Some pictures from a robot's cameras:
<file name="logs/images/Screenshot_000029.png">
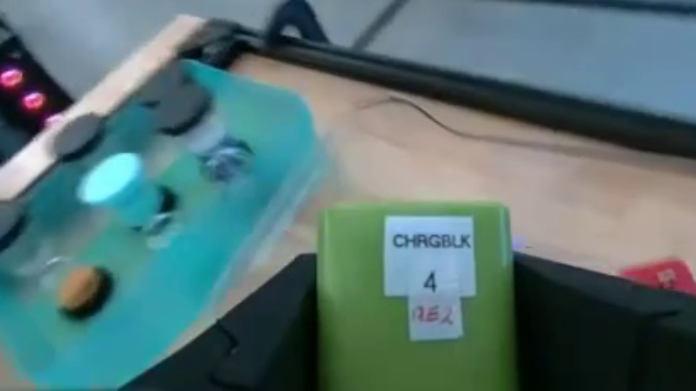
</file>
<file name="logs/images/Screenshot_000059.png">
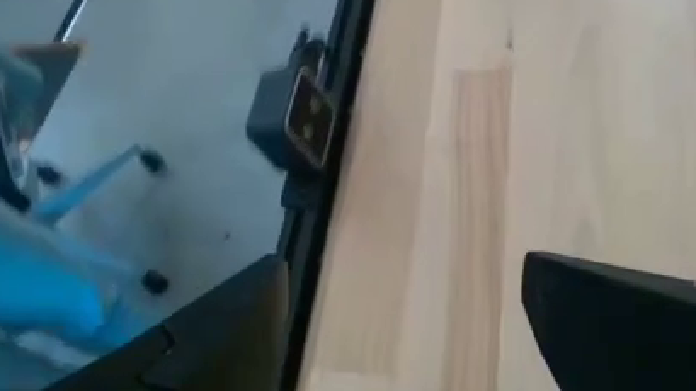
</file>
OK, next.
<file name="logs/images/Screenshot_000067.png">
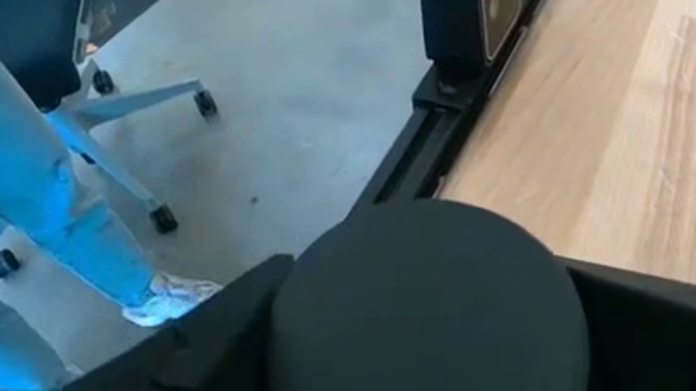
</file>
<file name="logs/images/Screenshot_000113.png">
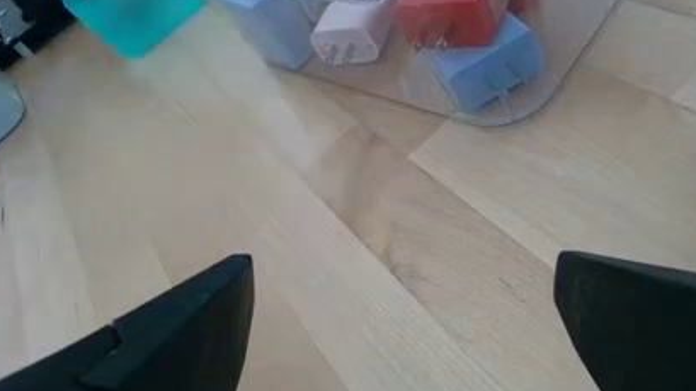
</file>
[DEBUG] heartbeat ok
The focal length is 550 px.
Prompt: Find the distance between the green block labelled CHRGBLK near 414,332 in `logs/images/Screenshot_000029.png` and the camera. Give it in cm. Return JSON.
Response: {"estimate_cm": 8.6}

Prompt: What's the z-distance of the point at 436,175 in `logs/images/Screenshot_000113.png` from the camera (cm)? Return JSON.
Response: {"estimate_cm": 27.3}

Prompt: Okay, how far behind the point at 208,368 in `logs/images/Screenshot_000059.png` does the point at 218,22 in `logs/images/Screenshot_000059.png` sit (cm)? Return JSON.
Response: {"estimate_cm": 172.7}

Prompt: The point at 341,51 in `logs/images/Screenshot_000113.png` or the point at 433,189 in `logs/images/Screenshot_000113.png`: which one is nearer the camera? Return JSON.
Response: {"estimate": "point at 433,189 in `logs/images/Screenshot_000113.png`"}

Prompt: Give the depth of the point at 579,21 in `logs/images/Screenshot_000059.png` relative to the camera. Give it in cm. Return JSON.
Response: {"estimate_cm": 31.7}

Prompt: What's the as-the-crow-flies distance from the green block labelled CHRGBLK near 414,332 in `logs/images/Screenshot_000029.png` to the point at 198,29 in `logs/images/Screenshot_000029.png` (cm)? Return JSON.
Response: {"estimate_cm": 62.8}

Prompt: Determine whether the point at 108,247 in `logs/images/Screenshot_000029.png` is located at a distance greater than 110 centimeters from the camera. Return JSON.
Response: {"estimate": false}

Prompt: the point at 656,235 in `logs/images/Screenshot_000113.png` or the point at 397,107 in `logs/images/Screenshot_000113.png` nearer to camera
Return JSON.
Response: {"estimate": "point at 656,235 in `logs/images/Screenshot_000113.png`"}

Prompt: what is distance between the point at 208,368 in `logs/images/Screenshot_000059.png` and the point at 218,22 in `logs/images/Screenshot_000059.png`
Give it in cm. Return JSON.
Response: {"estimate_cm": 186.7}

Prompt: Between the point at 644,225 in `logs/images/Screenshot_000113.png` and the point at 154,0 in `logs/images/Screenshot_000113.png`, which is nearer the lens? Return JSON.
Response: {"estimate": "point at 644,225 in `logs/images/Screenshot_000113.png`"}

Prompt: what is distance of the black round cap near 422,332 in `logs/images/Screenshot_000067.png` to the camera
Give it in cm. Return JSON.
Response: {"estimate_cm": 7.8}

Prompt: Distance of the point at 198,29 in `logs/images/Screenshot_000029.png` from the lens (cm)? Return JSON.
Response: {"estimate_cm": 64.6}

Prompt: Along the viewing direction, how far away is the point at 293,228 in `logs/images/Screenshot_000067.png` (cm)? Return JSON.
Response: {"estimate_cm": 122.8}

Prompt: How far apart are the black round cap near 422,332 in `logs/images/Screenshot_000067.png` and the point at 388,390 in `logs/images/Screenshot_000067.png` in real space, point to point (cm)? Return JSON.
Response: {"estimate_cm": 0.9}

